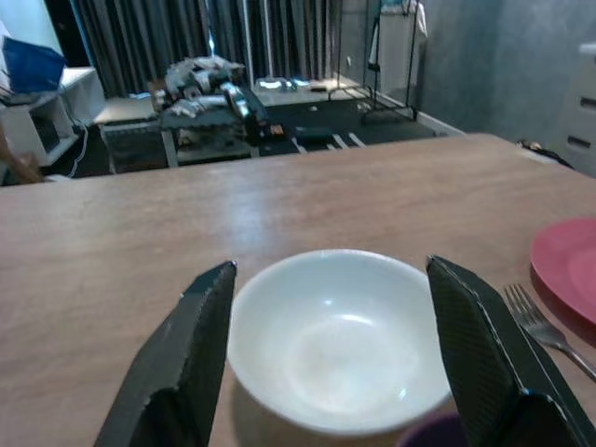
Is point (208,289) nearer to the camera than point (17,304), or the other way round? Point (208,289)
Where along the depth axis is point (540,331), counting from the camera? A rough figure will do. 287 millimeters
Checking: how far is point (44,319) from my camera right now? A rough figure will do. 333 millimeters
Is the distance from the camera to point (457,292) smaller than the distance from the camera to point (558,280)? True or false? True
So how far away from us is point (156,180) in this picture? A rough figure will do. 593 millimeters
Can you measure point (540,331) to point (457,292)? A rough figure will do. 255 millimeters
Please give distance of point (558,280) from point (156,180). A rough figure will do. 538 millimeters
